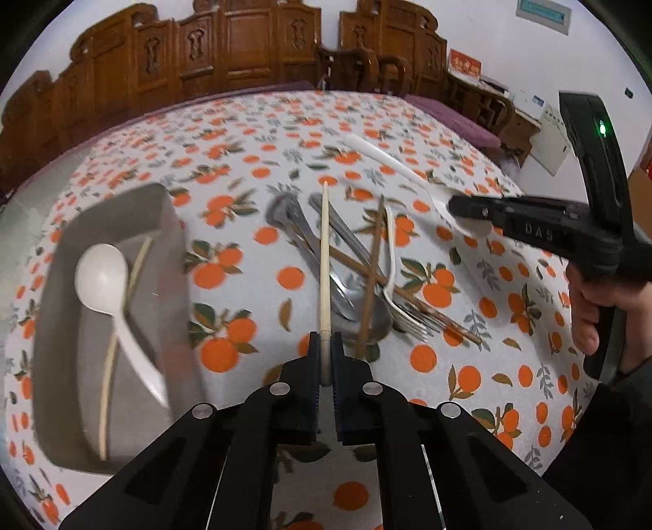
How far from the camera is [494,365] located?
0.161 metres

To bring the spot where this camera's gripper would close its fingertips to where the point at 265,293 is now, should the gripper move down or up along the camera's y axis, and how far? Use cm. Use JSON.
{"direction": "up", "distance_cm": 2.3}

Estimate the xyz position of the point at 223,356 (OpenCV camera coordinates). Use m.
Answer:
(-0.067, 0.052, 0.149)

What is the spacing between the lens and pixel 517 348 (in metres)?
0.170

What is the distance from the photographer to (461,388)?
0.150 m

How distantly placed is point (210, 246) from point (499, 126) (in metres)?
1.390

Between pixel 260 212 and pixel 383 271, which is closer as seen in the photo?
pixel 383 271

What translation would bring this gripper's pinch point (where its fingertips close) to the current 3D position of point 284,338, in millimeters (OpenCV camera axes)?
(-27, 6, 31)

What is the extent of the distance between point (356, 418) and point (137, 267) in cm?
21.0

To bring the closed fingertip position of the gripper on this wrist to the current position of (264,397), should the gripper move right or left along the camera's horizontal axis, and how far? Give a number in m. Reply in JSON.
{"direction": "left", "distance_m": 0.019}

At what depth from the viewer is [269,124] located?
359 millimetres

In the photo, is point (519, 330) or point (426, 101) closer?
point (519, 330)

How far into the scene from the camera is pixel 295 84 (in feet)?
2.994

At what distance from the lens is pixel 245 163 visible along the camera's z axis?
278mm

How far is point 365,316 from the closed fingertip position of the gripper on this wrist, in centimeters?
4.0

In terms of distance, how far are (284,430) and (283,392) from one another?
1.3cm

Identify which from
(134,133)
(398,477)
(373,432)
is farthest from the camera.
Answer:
(134,133)

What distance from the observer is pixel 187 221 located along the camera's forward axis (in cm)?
21.4

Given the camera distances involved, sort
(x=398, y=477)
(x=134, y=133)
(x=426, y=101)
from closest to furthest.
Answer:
(x=398, y=477)
(x=134, y=133)
(x=426, y=101)

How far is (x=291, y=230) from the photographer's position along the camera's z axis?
218 mm

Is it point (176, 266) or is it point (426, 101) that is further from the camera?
point (426, 101)

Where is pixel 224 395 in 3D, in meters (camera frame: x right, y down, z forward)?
(-0.063, 0.073, 0.135)

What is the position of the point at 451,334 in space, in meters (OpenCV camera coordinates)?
(0.098, 0.044, 0.175)

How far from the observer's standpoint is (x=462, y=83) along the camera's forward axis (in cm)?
95.0

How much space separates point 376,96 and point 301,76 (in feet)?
2.119

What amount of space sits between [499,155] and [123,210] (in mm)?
1438

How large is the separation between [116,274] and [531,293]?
400 mm
